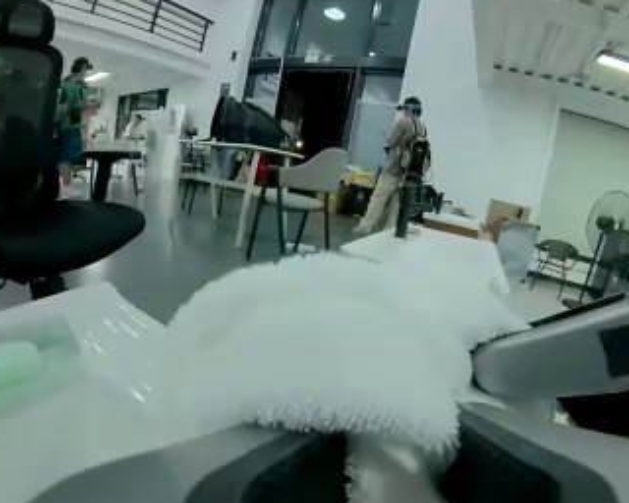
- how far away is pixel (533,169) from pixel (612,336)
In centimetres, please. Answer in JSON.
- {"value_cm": 456.6}
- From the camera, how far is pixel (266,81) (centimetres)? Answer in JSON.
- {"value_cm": 557.3}
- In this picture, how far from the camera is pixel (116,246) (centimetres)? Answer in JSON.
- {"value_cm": 80.7}
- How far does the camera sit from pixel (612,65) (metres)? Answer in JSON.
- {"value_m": 1.619}
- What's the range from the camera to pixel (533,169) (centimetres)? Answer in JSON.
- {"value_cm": 336.4}
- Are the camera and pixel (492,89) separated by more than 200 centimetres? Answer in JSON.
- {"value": true}
